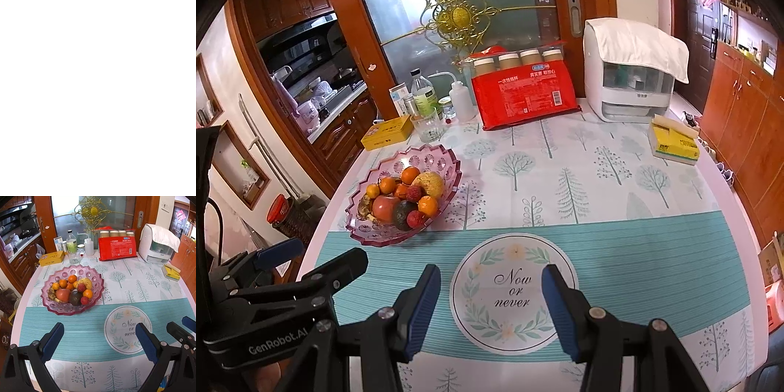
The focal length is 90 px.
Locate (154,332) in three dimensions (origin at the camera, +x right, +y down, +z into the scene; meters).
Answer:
(0.237, 0.162, 0.313)

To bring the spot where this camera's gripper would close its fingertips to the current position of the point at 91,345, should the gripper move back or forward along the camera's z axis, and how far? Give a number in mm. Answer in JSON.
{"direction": "forward", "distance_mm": 167}

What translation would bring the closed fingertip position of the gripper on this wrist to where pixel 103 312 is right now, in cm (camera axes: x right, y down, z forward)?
(2.2, 3.7, 24.6)

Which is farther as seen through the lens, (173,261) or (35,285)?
(173,261)

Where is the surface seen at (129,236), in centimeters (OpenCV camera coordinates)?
(21.3, -39.6, 52.2)

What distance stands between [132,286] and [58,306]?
1.207 feet

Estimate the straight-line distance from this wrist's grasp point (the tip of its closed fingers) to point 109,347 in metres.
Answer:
0.225

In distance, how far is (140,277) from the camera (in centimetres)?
50.5

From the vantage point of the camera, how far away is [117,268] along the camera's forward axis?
553 millimetres

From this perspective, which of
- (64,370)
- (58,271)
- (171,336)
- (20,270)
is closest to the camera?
(64,370)

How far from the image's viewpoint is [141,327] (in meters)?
0.094

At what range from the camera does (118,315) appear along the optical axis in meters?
0.366

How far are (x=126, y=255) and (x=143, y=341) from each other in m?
0.618

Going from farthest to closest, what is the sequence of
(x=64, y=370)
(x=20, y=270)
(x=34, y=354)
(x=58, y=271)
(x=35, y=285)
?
(x=20, y=270)
(x=35, y=285)
(x=58, y=271)
(x=64, y=370)
(x=34, y=354)

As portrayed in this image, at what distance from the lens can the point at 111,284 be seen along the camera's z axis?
0.469 m

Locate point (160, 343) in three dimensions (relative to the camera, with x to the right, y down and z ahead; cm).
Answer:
(5.8, 4.5, 6.2)

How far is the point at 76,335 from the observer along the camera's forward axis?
0.317m

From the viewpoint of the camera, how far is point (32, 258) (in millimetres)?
1319

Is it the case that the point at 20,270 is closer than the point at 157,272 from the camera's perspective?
No

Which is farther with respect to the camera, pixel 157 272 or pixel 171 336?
pixel 157 272

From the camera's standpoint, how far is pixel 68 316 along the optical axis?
1.195 feet

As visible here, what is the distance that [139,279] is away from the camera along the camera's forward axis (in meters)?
0.496

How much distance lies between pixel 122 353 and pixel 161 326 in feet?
0.708

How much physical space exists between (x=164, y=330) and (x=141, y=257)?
1.872 feet

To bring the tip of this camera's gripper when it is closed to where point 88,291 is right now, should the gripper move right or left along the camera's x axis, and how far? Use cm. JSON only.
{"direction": "left", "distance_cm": 3.8}

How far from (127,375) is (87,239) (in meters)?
0.756

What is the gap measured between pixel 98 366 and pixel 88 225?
2.792ft
